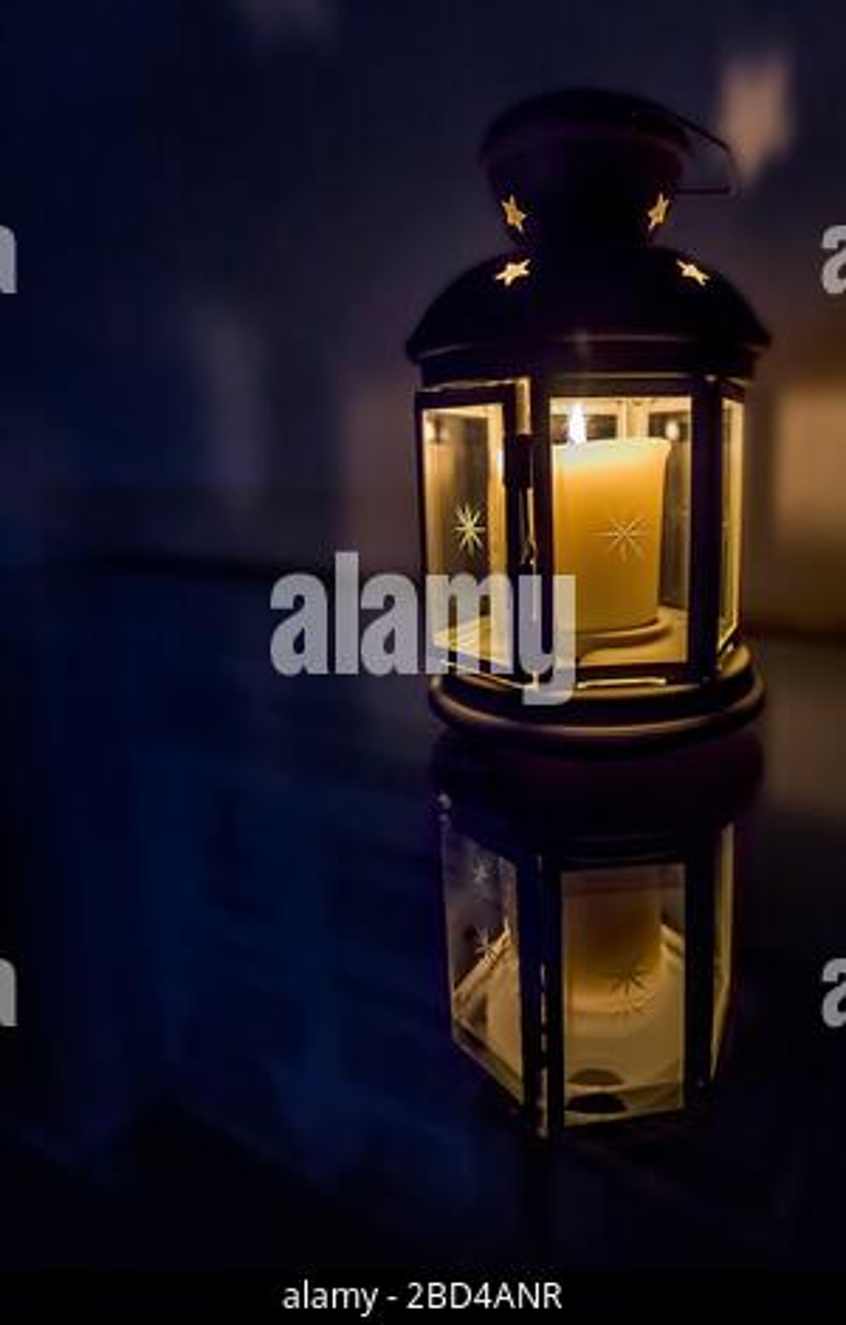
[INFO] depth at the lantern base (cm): 43.4
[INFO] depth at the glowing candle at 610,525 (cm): 44.4
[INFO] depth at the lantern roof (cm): 42.5
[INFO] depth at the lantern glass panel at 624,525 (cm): 44.5
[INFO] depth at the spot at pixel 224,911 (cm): 54.2
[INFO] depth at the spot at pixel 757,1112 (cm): 41.2
